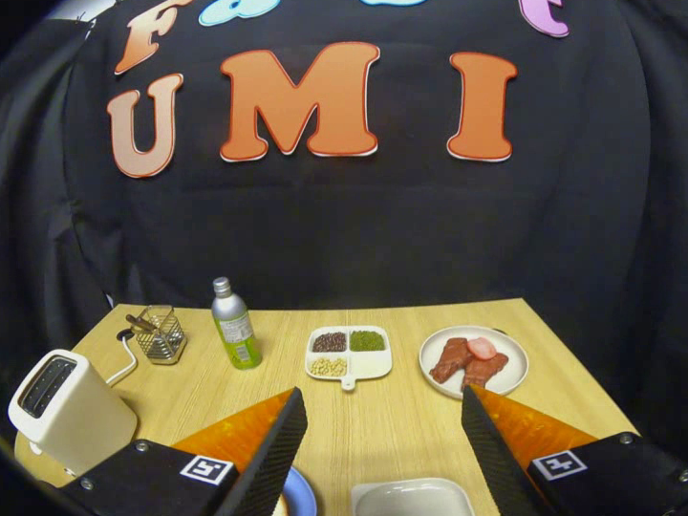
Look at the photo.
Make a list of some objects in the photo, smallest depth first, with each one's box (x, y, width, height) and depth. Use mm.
green silver bottle: [211, 277, 51, 93], 472 mm
metal wire basket: [131, 305, 55, 60], 487 mm
white round plate: [419, 326, 109, 73], 518 mm
white divided tray: [304, 326, 88, 65], 544 mm
orange letter: [220, 42, 159, 119], 571 mm
orange letter: [447, 53, 70, 108], 639 mm

